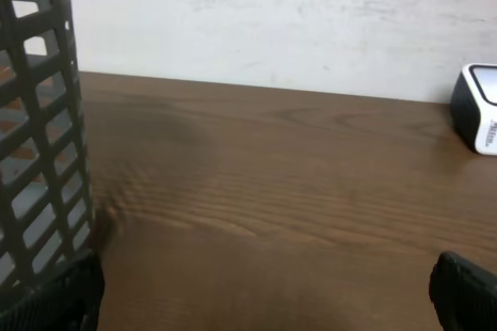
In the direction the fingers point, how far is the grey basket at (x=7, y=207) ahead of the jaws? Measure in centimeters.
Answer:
6.1 cm
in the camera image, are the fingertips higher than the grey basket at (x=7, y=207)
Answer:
no
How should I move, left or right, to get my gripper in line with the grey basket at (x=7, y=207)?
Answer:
left
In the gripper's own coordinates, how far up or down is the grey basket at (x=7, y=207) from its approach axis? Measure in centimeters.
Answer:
2.4 cm down
